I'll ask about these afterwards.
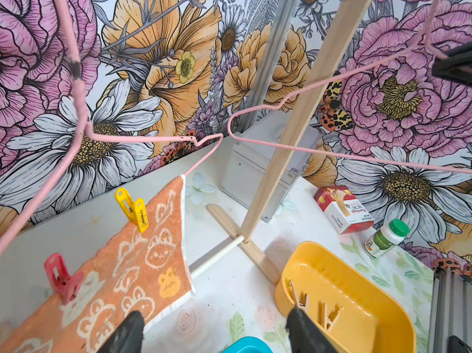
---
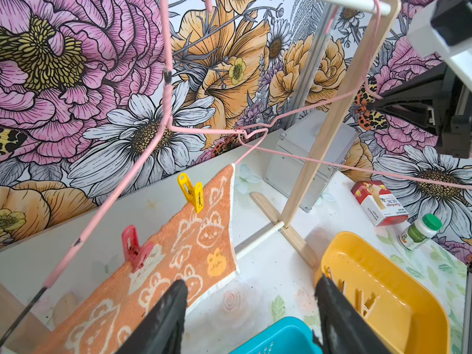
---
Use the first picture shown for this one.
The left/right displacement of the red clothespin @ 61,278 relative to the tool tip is 5 inches to the left.
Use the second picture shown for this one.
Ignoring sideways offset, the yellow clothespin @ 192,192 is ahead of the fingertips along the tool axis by 6 inches.
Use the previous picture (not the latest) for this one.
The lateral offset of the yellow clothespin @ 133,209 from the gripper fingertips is 3 inches to the left.
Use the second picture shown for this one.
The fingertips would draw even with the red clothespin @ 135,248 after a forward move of 3 inches.
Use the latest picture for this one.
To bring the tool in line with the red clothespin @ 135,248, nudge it left.
